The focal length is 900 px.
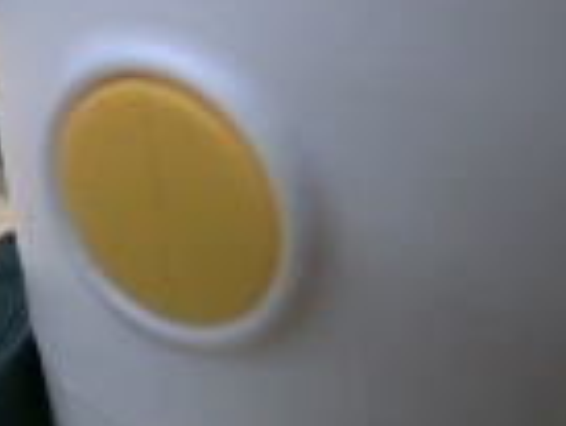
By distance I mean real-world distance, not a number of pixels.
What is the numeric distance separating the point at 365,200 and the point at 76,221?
0.80 inches

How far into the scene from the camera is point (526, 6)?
0.152 feet

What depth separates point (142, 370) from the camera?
63 millimetres

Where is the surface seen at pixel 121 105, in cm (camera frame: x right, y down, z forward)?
(-1.0, -0.6, 5.4)

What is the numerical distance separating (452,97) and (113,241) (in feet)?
0.079

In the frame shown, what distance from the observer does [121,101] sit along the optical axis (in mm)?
53

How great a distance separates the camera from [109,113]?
54 millimetres

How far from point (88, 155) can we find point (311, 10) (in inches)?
0.72

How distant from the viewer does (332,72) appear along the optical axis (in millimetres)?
48

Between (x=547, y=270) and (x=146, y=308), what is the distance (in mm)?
26

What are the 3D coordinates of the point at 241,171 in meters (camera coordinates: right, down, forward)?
(-0.002, -0.002, 0.052)

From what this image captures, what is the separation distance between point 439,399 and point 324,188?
1.6 cm

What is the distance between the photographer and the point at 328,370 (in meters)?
0.057

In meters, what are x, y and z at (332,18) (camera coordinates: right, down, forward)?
(0.003, -0.010, 0.047)

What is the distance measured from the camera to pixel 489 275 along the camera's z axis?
0.175 ft

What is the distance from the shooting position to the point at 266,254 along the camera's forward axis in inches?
2.13

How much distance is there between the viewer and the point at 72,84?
5.6 centimetres
